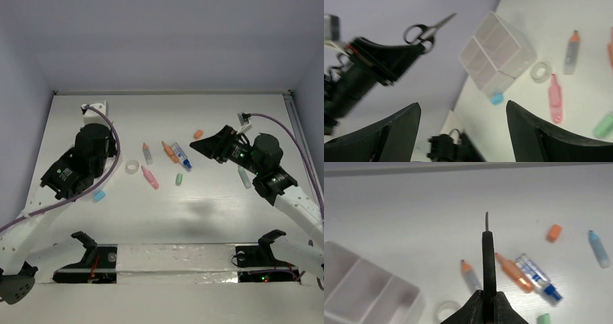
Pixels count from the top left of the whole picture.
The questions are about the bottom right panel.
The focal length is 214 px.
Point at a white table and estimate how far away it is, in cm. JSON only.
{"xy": [404, 209], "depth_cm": 51.3}
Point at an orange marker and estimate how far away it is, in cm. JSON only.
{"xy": [514, 274], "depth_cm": 46.5}
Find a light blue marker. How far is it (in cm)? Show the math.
Location: (599, 248)
Edges: (589, 230), (607, 267)
Size in pixels = √((607 − 589)² + (267 − 230)²) = 41 px
Actual size ≈ 10.6 cm
Depth = focal length × actual size ÷ size in pixels = 214 × 10.6 ÷ 41 = 55.3 cm
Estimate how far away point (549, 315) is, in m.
0.441
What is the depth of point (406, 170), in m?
0.578
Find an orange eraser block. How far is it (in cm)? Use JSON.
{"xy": [554, 233], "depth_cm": 51.9}
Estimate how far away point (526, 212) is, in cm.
55.3
